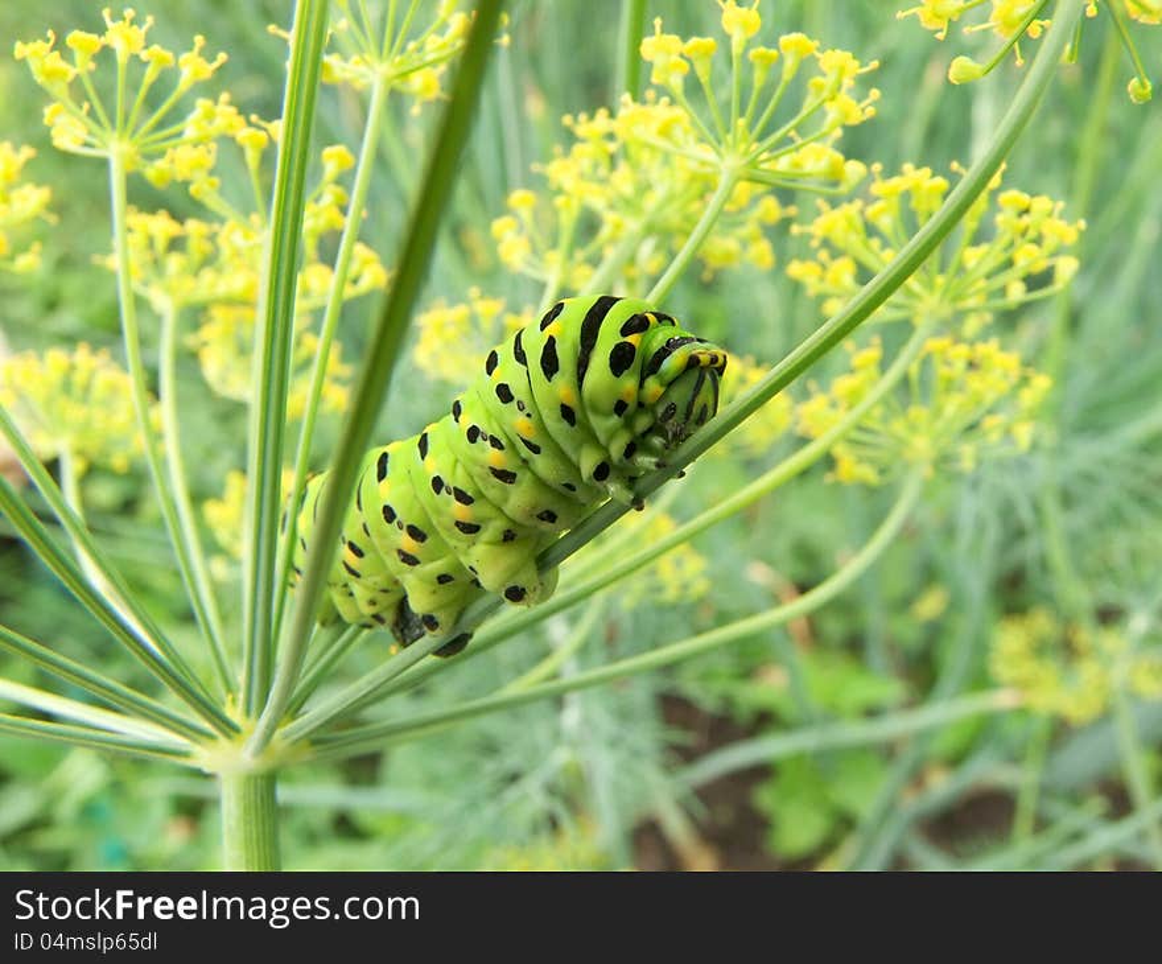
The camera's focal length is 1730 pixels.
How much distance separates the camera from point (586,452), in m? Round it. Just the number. 0.12
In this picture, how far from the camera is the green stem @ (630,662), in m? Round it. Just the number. 0.13
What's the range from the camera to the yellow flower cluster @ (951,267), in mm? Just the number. 130
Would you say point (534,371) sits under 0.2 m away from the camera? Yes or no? Yes
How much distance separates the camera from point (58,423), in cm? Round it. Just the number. 16
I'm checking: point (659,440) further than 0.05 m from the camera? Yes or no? Yes
